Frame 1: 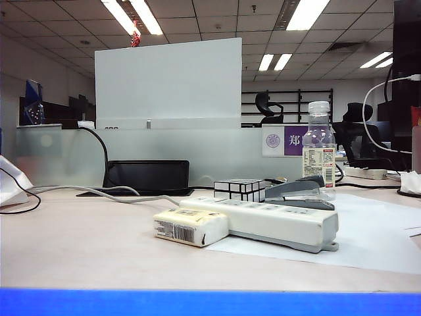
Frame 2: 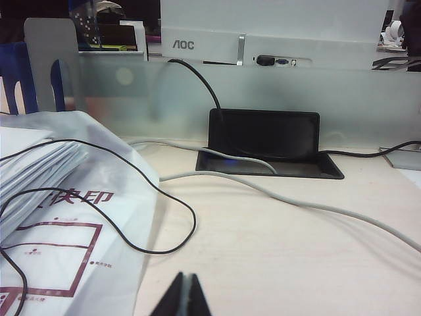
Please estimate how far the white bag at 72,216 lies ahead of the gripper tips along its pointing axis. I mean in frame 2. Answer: In the gripper's forward direction, the gap from the tips to the white bag at 72,216 measures 21 cm.
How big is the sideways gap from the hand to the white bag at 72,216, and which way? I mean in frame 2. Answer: The side-to-side move that centers the gripper on the white bag at 72,216 is 16 cm to the left.
